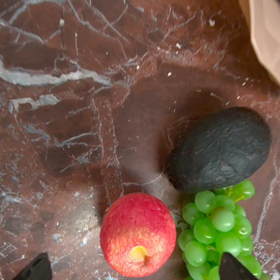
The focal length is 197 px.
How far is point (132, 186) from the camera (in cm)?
18.4
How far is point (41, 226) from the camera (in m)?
0.166
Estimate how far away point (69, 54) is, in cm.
16.0
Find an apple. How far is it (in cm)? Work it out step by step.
Location: (137, 234)
Endpoints: (107, 211), (167, 259)
Size in the image = √((167 - 107)² + (259 - 211)²) = 77 px
Real size ≈ 5.5 cm
Depth = focal length × real size / size in the image = 197 × 5.5 / 77 = 14.1 cm
